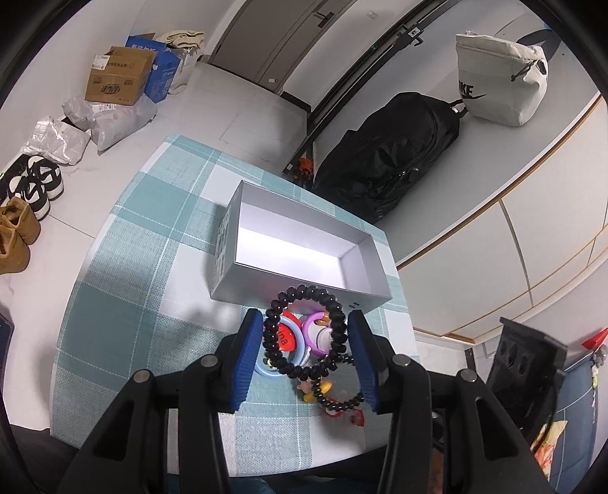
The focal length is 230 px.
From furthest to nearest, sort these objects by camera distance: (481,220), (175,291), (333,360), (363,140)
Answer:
(363,140)
(481,220)
(175,291)
(333,360)

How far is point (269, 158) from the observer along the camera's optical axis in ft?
3.943

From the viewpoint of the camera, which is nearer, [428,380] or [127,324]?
[428,380]

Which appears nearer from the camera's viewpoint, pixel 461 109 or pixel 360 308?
pixel 360 308

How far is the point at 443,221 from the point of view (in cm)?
45.0

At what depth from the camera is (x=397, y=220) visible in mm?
581

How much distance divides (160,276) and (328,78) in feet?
8.125

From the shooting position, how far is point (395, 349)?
301mm

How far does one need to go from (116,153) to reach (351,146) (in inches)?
34.37

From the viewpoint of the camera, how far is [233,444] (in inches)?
5.25

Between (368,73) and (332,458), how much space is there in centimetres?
113.8

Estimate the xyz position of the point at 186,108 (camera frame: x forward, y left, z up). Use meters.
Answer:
(1.019, 0.672, 0.864)

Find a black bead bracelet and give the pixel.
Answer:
(304, 331)

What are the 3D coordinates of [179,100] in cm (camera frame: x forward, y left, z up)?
(101.9, 74.5, 95.2)

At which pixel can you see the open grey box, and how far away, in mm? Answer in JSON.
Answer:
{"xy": [304, 251], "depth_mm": 300}

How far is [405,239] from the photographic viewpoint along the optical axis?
53.7 cm

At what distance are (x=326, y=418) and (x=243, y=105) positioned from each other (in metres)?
1.828

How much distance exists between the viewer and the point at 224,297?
0.639ft

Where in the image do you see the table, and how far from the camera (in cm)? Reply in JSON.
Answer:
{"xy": [133, 266], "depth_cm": 16.2}

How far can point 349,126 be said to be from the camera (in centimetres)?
104.1
